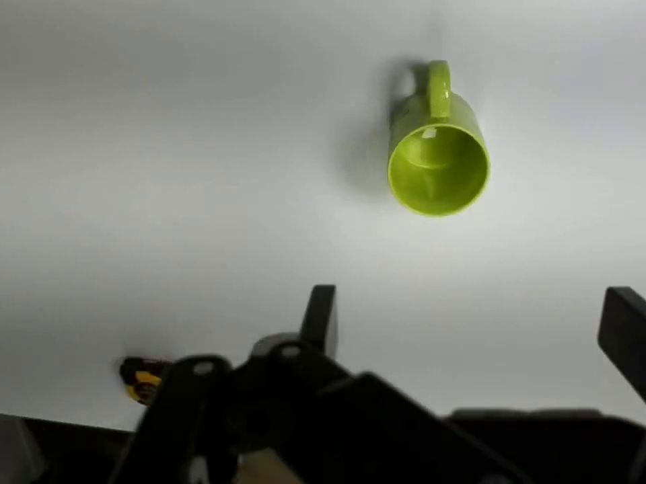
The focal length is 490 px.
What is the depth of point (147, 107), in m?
0.485
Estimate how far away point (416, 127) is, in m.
0.397
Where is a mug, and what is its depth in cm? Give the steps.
Pixel: (437, 172)
Endpoints: (417, 65), (447, 215)
Size in pixels = √((447 − 417)² + (215 − 65)²) = 153 px
Real size ≈ 14.3 cm
Distance from the camera = focal length × real size / size in pixels = 490 × 14.3 / 153 = 45.8 cm
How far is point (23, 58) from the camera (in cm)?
46.3
